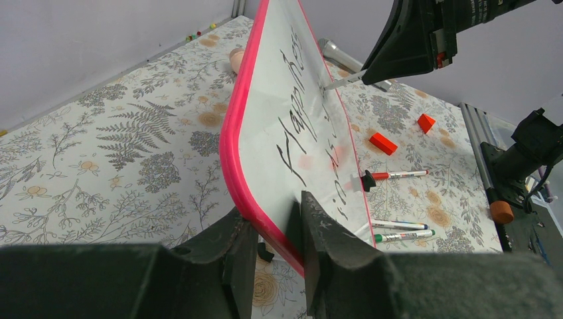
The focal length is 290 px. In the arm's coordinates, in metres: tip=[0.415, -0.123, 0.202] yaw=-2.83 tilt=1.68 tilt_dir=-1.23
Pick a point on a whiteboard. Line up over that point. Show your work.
Whiteboard: at (288, 149)
Going straight down, the gripper lands at: (278, 198)
Offset right in the picture ≈ 0.003 m
Offset up in the picture ≈ 0.028 m
Picture right, in the arm's axes = (cos(yaw), sin(yaw)) = (cos(-2.83), sin(-2.83)) = (-0.952, -0.307)
Picture up, in the arm's axes = (-sin(yaw), cos(yaw)) = (0.307, -0.952)
Move = offset right × picture right + offset up × picture up = 0.003 × (-0.952, -0.307) + 0.028 × (0.307, -0.952) = (0.006, -0.028) m
Target = tip + move = (0.415, -0.123) + (0.006, -0.028) = (0.421, -0.151) m
Length of the move = √(0.006² + (-0.028)²) = 0.029 m
Lined up before moving (within 0.02 m)? 0.029 ≥ 0.02, so no
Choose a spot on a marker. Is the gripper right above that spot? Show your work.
Marker: at (400, 236)
Going straight down, the gripper lands at: (278, 198)
Offset right in the picture ≈ 0.219 m
Offset up in the picture ≈ 0.124 m, ignoring height (the point only appears below the landing spot because of the viewpoint)
Picture right, in the arm's axes = (cos(yaw), sin(yaw)) = (cos(-2.83), sin(-2.83)) = (-0.952, -0.307)
Picture up, in the arm's axes = (-sin(yaw), cos(yaw)) = (0.307, -0.952)
Move = offset right × picture right + offset up × picture up = 0.219 × (-0.952, -0.307) + 0.124 × (0.307, -0.952) = (-0.170, -0.185) m
Target = tip + move = (0.415, -0.123) + (-0.170, -0.185) = (0.245, -0.308) m
Length of the move = √((-0.170)² + (-0.185)²) = 0.251 m
Lined up (within 0.02 m)? 0.251 ≥ 0.02, so no
